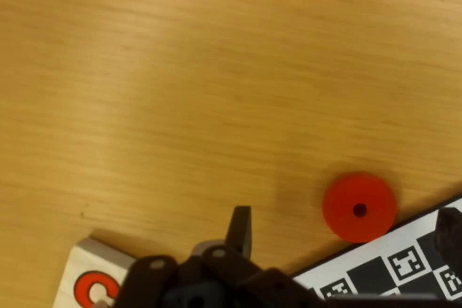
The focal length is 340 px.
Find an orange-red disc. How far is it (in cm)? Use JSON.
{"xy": [357, 196], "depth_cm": 17.1}
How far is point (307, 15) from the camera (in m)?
0.160
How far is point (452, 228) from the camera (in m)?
0.144
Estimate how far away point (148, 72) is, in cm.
16.9
